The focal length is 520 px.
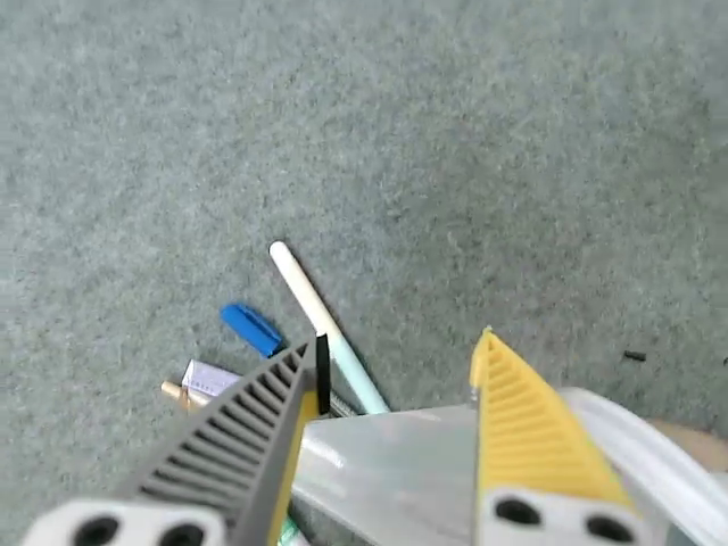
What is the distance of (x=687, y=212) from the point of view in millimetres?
362

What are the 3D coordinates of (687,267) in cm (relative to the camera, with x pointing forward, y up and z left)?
(35.4, -0.1, -22.9)

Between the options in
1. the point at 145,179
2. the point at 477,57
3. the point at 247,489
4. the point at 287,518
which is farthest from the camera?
the point at 477,57

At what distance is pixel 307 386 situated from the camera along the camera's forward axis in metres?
0.12

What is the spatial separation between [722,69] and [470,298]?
27.0 cm

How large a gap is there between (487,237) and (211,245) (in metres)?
0.18

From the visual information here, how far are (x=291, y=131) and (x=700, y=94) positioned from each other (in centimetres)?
30.2

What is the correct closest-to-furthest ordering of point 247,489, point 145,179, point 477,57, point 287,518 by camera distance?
1. point 247,489
2. point 287,518
3. point 145,179
4. point 477,57

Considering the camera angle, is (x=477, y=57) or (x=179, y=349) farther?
(x=477, y=57)

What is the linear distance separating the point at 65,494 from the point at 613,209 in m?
0.39

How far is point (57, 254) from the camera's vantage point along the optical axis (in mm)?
325

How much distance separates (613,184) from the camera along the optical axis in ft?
1.19

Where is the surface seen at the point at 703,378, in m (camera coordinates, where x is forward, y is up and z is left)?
(0.339, -0.073, -0.230)

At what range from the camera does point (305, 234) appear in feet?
1.11

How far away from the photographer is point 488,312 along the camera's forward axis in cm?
33.7

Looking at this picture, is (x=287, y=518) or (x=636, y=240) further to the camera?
(x=636, y=240)

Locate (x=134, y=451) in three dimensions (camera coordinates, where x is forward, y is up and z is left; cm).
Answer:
(30.5, -10.8, 12.7)

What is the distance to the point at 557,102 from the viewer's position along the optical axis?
37.1 centimetres

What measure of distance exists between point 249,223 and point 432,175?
0.13 metres

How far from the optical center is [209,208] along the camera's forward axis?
1.108ft

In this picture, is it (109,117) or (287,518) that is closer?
(287,518)

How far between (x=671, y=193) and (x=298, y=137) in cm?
26.3

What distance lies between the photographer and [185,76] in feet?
1.17
